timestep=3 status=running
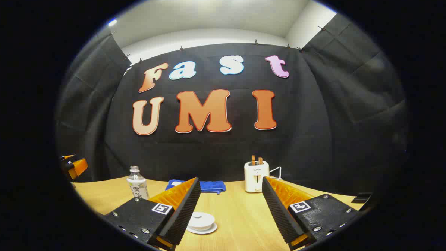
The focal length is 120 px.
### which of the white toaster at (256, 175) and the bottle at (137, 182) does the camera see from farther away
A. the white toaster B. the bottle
A

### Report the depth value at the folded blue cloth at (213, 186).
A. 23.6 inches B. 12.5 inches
A

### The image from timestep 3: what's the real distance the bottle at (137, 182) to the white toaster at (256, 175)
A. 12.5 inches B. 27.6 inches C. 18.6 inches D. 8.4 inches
C

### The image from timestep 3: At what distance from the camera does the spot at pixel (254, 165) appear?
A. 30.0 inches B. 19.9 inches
B

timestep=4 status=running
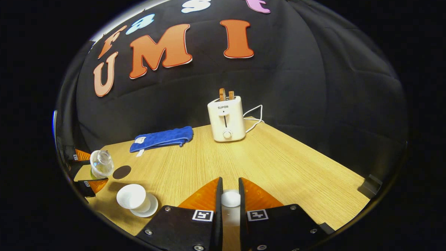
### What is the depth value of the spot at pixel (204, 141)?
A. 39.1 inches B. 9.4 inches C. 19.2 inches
C

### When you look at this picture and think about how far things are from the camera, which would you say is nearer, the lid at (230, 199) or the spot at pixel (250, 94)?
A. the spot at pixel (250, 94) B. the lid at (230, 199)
B

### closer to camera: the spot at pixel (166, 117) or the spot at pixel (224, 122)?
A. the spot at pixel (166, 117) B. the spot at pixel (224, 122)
B

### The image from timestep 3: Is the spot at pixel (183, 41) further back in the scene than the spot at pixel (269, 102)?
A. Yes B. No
A

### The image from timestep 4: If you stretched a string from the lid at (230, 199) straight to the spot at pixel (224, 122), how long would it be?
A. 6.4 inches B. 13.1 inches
B

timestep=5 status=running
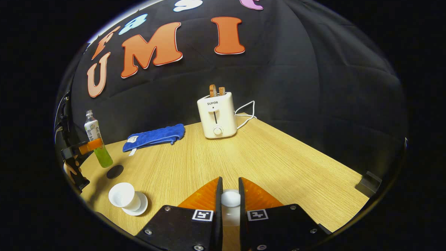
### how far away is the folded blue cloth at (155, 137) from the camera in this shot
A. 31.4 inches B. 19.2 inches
B

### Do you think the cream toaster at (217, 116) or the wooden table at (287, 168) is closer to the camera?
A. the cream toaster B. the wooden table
B

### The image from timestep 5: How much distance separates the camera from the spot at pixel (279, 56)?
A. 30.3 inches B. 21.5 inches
B

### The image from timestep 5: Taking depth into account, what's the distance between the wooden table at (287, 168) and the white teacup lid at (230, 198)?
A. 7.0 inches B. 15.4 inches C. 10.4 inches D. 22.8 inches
A

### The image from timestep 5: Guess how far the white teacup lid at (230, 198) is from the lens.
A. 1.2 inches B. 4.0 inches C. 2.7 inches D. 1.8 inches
B

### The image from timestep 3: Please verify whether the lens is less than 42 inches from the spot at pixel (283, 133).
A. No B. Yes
B

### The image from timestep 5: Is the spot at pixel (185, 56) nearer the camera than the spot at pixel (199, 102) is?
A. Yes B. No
B

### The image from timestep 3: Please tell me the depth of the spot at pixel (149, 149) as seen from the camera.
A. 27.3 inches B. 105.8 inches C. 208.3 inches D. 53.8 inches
A

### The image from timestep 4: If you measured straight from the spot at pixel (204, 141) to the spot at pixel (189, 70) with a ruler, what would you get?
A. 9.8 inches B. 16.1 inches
B

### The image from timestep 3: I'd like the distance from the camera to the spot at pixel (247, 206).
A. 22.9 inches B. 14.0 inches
B

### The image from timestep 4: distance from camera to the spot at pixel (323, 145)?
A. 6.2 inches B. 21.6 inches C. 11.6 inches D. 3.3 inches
B

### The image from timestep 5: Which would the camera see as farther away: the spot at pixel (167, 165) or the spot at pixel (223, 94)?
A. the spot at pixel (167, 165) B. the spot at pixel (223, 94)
B

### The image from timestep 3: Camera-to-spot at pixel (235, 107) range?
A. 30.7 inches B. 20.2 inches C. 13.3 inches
A

